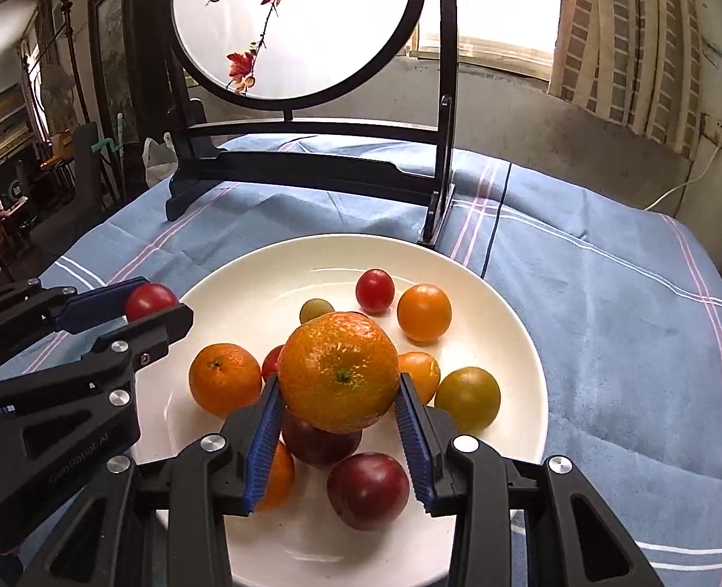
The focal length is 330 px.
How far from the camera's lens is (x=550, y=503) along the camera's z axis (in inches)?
2.09

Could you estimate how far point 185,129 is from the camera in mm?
357

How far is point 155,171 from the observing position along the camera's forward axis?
982 millimetres

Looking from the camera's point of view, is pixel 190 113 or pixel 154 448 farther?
pixel 190 113

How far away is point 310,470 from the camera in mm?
160

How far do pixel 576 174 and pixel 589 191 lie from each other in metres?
0.48

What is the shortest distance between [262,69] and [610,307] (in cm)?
42.4

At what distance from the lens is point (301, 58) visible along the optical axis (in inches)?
10.29

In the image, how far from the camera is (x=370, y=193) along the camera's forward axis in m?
0.34

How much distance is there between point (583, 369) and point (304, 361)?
0.22 m

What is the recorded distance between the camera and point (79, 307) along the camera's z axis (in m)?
0.11

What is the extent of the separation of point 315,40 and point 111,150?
173.3 centimetres

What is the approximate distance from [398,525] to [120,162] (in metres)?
1.86

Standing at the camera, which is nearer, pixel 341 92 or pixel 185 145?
pixel 341 92

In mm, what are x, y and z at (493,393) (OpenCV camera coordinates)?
(71, 53, 159)

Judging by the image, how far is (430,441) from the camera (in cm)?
7.7

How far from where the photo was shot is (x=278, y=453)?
0.14 meters

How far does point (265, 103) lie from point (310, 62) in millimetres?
72

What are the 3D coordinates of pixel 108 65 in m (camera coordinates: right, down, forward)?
(-1.215, -1.145, 0.939)

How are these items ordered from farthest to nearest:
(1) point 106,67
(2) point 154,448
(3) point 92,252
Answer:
1. (1) point 106,67
2. (3) point 92,252
3. (2) point 154,448

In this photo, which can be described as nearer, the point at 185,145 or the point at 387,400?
the point at 387,400

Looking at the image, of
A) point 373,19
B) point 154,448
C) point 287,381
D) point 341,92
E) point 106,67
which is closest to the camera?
point 287,381

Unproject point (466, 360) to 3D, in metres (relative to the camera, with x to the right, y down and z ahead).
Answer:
(0.072, 0.045, 0.209)
